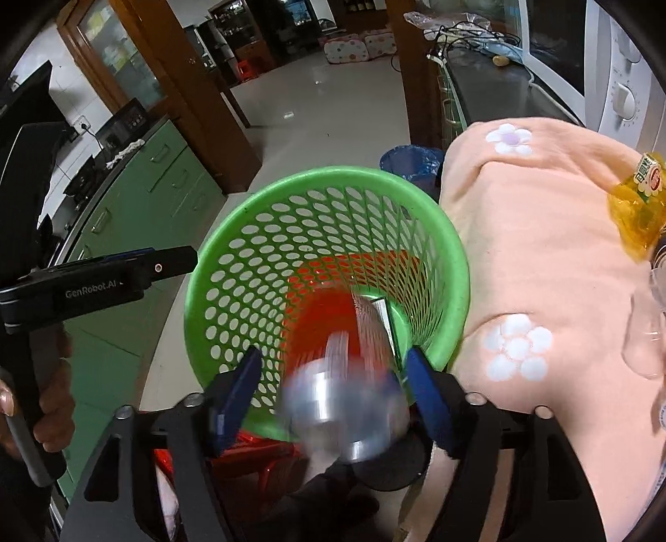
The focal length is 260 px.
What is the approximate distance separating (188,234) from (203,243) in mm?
116

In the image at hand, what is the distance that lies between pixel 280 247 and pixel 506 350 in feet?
0.952

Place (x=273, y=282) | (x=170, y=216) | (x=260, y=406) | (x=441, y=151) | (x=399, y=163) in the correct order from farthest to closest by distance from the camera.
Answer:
1. (x=170, y=216)
2. (x=399, y=163)
3. (x=441, y=151)
4. (x=273, y=282)
5. (x=260, y=406)

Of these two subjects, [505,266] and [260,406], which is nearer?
[505,266]

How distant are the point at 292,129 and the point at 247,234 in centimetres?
194.8

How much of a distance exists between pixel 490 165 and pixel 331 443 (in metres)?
0.227

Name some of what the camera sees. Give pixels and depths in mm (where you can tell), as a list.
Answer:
- can (346,392)
- basket (233,234): 279 mm
- peach cloth (541,259): 121 mm

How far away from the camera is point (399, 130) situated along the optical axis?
1440 millimetres

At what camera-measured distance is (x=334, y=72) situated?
2462mm

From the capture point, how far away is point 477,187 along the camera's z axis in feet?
0.578

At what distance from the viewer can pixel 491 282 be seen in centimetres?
13.7

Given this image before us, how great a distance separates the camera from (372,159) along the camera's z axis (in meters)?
1.346

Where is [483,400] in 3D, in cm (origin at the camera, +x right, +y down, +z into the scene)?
(5.2, 4.0, 7.0)

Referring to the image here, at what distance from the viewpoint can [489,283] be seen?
13.9 cm

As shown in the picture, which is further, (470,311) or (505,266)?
(470,311)

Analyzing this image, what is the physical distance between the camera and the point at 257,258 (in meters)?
0.320

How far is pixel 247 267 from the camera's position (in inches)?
12.25

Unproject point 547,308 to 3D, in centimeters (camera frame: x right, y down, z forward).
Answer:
(12.4, 1.4, 10.9)
